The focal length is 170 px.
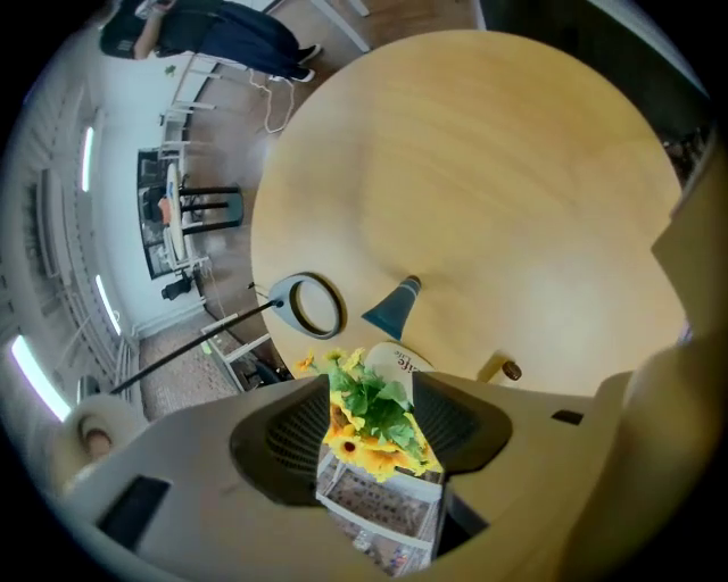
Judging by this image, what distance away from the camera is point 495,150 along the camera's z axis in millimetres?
135

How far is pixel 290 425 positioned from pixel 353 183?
268 millimetres

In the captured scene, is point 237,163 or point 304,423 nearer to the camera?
point 304,423

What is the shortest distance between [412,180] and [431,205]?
40 millimetres

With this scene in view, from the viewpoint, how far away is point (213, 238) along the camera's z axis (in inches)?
92.65

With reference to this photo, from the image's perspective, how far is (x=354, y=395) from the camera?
0.183 meters

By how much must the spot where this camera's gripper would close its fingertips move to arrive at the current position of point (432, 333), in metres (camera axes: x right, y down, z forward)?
(0.091, 0.019, 0.136)

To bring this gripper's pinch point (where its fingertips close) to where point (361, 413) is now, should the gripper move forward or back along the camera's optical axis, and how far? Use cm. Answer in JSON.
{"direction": "forward", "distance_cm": 5.2}

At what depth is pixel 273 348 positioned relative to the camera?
2266 millimetres

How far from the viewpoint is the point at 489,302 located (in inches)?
7.66

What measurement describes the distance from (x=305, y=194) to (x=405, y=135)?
0.187 metres

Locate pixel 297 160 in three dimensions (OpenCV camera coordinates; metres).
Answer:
(-0.125, -0.223, 0.253)

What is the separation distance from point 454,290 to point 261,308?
38.6 cm

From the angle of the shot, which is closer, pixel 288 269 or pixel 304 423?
pixel 304 423

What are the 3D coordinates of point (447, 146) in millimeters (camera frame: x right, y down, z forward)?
(94, -165, 157)

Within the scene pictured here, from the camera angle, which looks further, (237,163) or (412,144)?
(237,163)

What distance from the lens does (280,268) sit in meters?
0.366

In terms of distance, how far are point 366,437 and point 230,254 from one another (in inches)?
115.58

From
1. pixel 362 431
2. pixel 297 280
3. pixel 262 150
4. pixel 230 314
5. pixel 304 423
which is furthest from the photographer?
pixel 230 314

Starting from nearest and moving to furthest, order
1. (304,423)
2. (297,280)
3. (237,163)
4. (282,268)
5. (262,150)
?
(304,423) < (297,280) < (282,268) < (262,150) < (237,163)

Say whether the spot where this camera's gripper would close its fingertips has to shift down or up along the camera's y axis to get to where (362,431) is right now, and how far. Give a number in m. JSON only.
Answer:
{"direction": "down", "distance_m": 0.103}

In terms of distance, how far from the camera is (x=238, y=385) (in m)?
1.760

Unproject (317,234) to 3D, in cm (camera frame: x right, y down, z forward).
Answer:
(-8.6, -8.9, 28.5)

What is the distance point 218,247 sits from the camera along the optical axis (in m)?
2.311

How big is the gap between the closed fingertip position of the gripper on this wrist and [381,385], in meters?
0.117

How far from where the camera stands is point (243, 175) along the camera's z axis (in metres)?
1.502

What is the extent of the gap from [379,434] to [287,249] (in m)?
0.350
